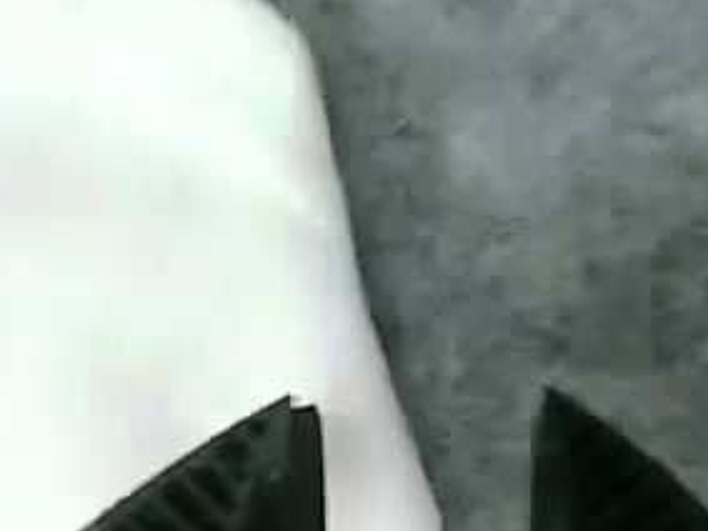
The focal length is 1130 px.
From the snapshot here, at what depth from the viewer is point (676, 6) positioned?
0.126 m

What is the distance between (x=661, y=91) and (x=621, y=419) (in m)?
0.047

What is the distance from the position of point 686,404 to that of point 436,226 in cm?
4.2

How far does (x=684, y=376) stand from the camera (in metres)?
0.149

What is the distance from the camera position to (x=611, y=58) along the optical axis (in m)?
0.129

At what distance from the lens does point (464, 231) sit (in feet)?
0.466

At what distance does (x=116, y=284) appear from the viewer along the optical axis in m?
0.138

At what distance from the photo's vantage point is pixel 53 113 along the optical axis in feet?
0.428

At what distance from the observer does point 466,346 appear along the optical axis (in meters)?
0.150

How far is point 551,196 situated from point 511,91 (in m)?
0.014

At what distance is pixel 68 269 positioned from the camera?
138 mm

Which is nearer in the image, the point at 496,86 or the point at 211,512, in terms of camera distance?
the point at 211,512

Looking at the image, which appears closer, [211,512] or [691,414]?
[211,512]

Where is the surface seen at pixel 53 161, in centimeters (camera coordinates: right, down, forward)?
(-3.5, -1.2, 13.3)

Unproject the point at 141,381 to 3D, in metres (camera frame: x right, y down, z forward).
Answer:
(-0.026, 0.014, 0.142)

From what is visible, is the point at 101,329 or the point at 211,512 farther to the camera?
the point at 101,329

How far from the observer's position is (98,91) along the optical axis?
0.129m

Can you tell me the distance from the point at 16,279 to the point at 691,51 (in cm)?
8.3

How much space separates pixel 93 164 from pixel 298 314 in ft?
0.098

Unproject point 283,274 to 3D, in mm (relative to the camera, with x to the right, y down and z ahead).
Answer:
(-8, 1, 137)

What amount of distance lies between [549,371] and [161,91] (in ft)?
0.205
